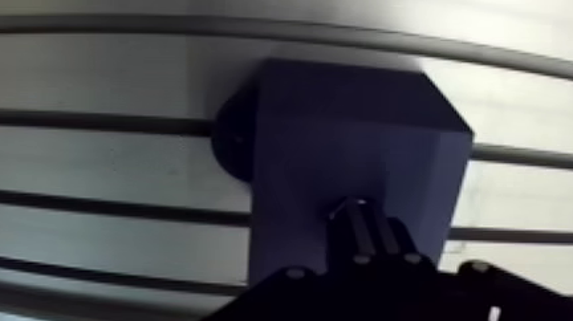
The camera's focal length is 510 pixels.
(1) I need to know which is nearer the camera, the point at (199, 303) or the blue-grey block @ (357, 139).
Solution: the blue-grey block @ (357, 139)
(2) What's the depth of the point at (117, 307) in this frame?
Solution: approximately 29.4 centimeters
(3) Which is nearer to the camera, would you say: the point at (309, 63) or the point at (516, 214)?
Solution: the point at (309, 63)
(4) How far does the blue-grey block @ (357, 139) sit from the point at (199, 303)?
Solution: approximately 17.2 centimeters
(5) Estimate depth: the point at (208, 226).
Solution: approximately 26.6 centimeters
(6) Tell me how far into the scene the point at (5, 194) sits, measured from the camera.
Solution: approximately 26.3 centimeters
